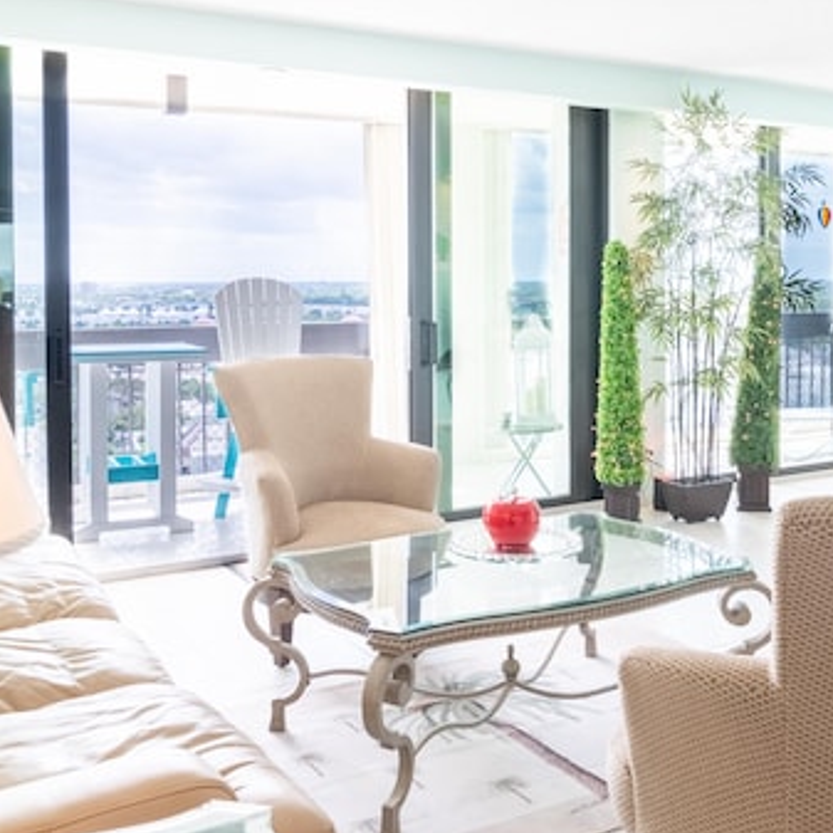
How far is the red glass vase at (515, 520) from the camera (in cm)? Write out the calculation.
Endpoints: (513, 494), (513, 554)
Actual span ≈ 18.2 cm
Span in the image = 554 − 494 = 60 px
Focal length ≈ 1170 px
Distance = focal length × actual span / span in the image = 1170 × 18.2 / 60 = 354.9 cm
